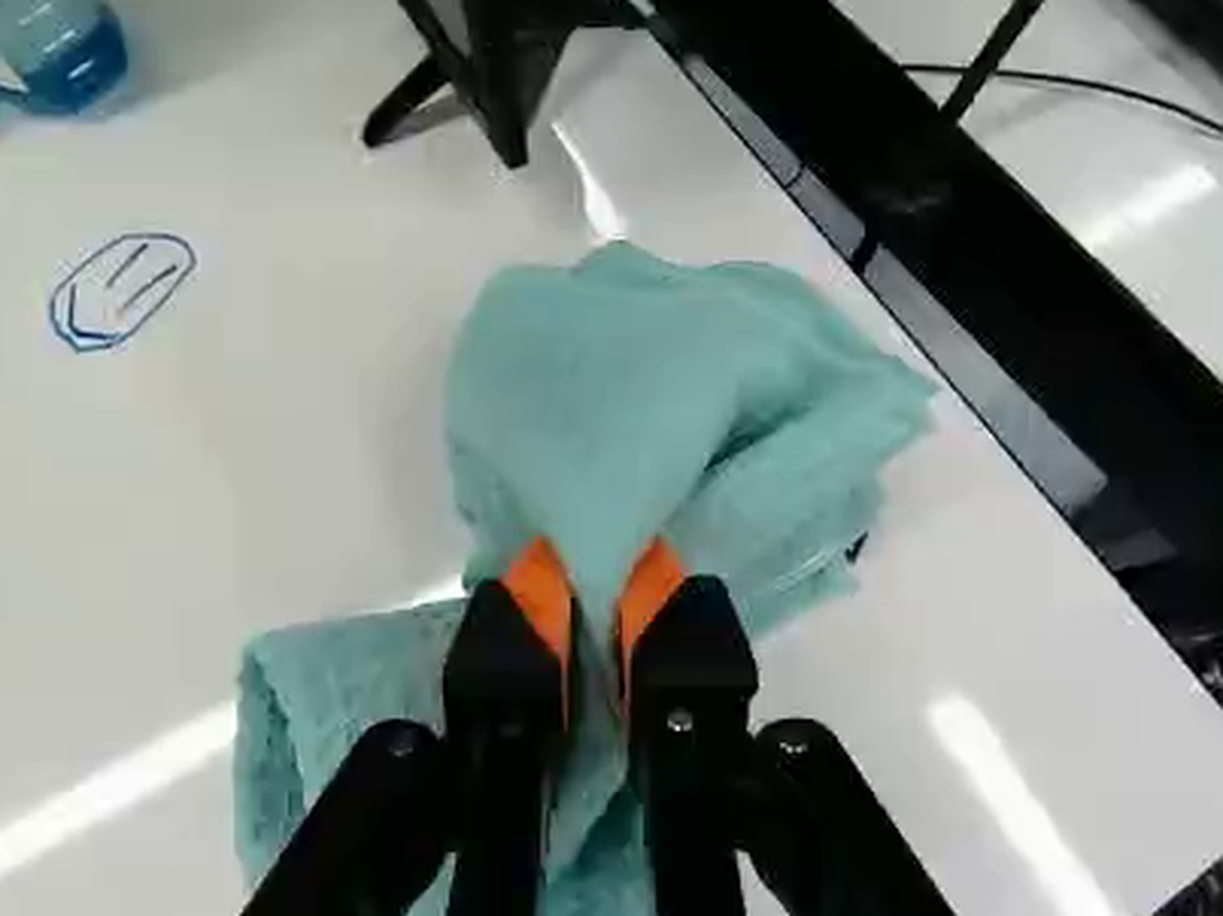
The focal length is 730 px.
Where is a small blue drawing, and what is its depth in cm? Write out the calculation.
Position in the image: (122, 283)
Endpoints: (62, 339), (174, 236)
Span in pixels = √((174 - 62)² + (339 - 236)²) = 152 px
Physical span ≈ 6.6 cm
Depth = focal length · physical span / span in pixels = 730 · 6.6 / 152 = 31.7 cm
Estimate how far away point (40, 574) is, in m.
0.28
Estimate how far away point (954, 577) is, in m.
0.28
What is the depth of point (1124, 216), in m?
0.33
